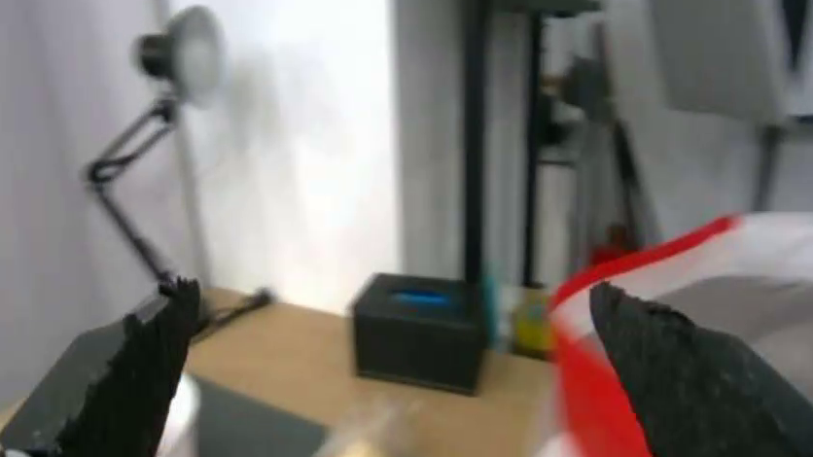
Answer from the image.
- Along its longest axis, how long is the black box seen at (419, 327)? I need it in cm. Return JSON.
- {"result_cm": 20.4}
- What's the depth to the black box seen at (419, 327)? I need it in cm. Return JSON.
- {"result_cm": 71.5}
